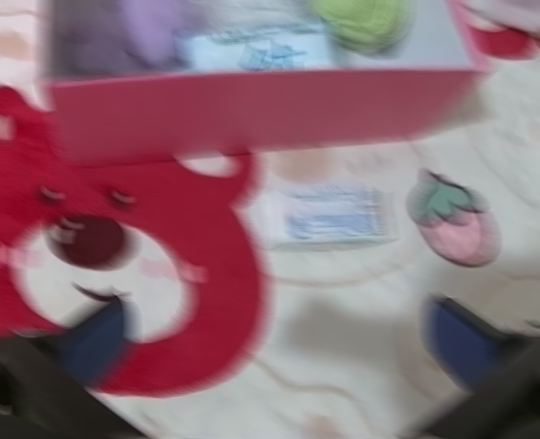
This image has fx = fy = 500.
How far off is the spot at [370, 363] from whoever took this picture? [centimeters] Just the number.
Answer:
33.0
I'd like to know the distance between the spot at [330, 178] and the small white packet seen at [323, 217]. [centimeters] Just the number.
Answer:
4.4
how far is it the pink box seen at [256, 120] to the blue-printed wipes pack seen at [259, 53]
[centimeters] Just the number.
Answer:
6.9
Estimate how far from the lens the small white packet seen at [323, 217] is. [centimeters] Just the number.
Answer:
34.4
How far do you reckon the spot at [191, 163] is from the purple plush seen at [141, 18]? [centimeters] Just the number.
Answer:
11.4
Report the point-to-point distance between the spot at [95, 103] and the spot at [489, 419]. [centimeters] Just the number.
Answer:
25.0
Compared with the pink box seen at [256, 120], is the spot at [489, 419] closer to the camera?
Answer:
yes
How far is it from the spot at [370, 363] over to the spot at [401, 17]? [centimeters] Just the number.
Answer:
27.3
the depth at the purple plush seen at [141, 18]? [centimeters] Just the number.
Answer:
33.8
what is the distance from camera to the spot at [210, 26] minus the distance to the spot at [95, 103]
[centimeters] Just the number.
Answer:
10.5
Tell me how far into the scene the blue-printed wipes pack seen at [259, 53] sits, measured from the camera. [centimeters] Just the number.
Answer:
35.6
